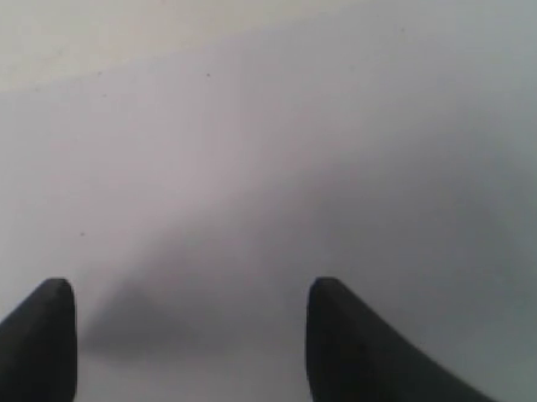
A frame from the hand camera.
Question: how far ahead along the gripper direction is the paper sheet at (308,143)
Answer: 3.5 cm

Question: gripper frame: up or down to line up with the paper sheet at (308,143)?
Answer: up

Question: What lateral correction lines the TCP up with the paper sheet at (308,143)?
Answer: right: 2.8 cm

